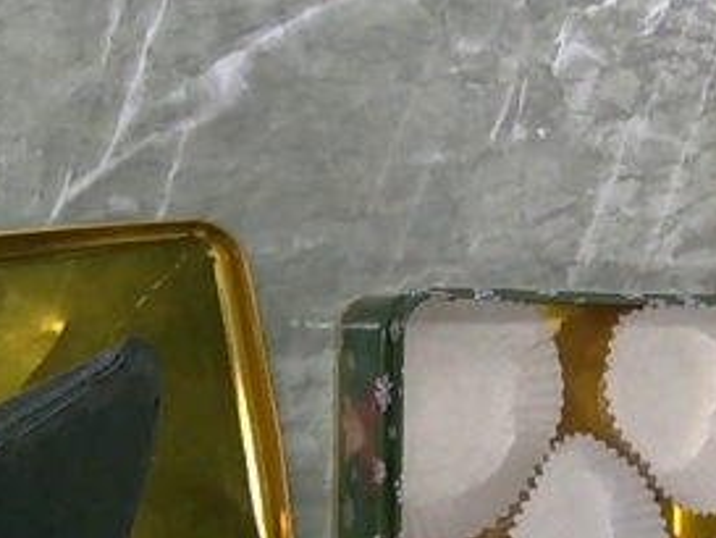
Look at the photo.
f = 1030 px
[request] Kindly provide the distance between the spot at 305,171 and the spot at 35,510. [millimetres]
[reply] 249 mm.
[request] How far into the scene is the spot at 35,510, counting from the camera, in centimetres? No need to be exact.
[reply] 12 cm.
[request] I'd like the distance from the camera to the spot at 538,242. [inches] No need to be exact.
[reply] 15 in.
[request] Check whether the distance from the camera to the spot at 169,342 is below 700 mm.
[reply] Yes.
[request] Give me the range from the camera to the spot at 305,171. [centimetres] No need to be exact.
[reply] 36 cm.
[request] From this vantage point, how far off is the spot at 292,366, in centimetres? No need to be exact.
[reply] 35 cm.
